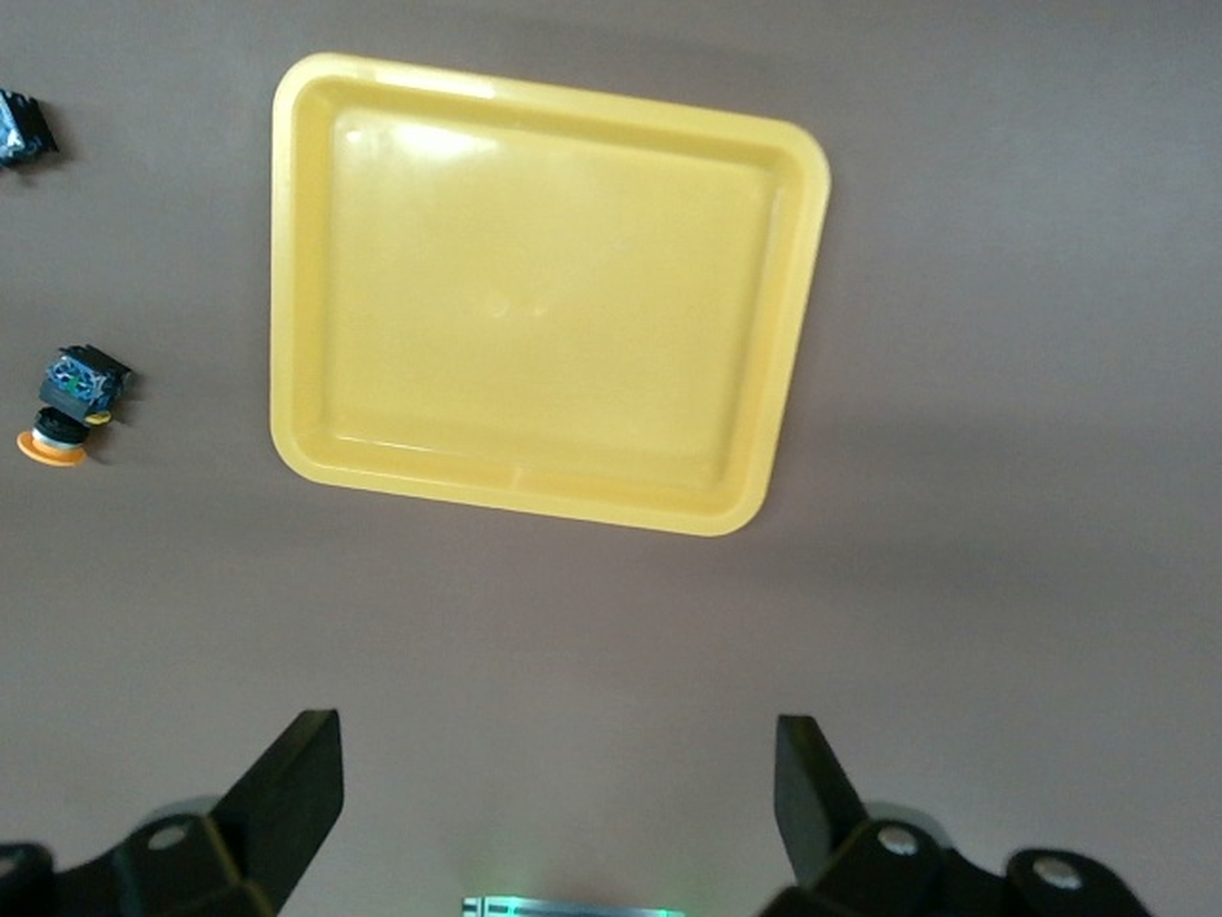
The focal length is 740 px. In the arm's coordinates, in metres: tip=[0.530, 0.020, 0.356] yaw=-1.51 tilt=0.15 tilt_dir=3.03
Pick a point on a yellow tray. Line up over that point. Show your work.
Yellow tray: pixel (545, 287)
Going straight down, the gripper lands at: (607, 410)
Offset right in the picture ≈ -0.040 m
Offset up in the picture ≈ 0.084 m
Picture right, in the arm's axes = (cos(yaw), sin(yaw)) = (cos(-1.51), sin(-1.51)) = (0.061, -0.998)
Picture up, in the arm's axes = (-sin(yaw), cos(yaw)) = (0.998, 0.061)
Move = offset right * picture right + offset up * picture up = -0.040 * (0.061, -0.998) + 0.084 * (0.998, 0.061) = (0.081, 0.045) m
New position = tip + move = (0.530, 0.020) + (0.081, 0.045) = (0.611, 0.065) m
Distance to move = sqrt(0.081^2 + 0.045^2) = 0.093 m
Lined up before the move (within 0.02 m)? 0.093 >= 0.02, so no
